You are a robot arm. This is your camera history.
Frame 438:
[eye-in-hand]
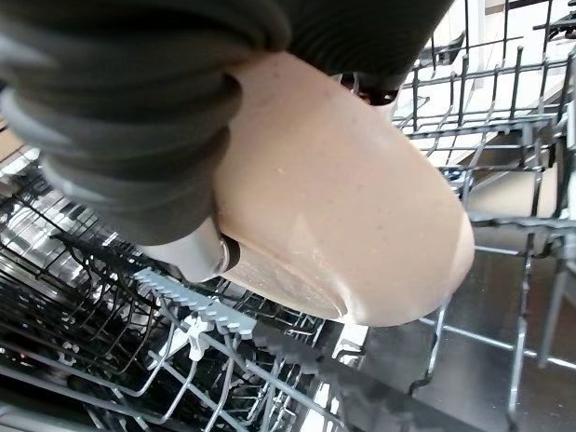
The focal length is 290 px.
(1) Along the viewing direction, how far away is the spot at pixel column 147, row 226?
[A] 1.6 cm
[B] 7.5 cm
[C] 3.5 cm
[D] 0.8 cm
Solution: [B]
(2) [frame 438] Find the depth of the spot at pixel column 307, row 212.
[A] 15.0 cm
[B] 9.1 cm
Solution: [B]
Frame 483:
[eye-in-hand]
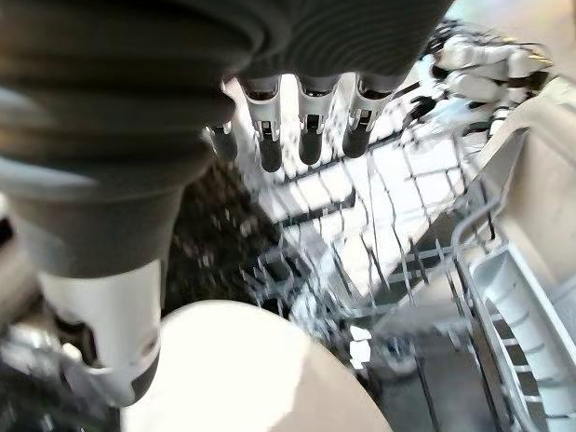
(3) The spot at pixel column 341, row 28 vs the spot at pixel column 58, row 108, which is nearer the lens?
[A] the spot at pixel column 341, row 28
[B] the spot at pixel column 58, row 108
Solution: [B]
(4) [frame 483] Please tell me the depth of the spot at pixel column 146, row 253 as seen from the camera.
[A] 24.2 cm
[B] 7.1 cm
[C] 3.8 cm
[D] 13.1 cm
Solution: [B]
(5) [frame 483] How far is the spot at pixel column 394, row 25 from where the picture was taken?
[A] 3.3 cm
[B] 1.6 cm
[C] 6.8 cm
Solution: [C]
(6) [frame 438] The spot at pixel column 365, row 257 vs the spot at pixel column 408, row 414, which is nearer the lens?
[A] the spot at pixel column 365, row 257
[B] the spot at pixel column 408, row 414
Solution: [A]
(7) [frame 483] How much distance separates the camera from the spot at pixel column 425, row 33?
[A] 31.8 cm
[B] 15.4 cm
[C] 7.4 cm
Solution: [C]
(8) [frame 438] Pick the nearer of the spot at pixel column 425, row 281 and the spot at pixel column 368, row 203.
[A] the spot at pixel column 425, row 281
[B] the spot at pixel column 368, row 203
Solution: [B]
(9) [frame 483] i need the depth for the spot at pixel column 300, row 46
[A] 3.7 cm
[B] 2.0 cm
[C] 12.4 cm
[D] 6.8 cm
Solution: [D]
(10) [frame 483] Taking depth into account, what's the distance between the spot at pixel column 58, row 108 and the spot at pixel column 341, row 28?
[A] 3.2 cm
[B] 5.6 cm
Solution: [B]
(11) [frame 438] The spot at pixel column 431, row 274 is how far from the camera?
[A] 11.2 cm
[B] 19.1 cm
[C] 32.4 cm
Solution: [A]
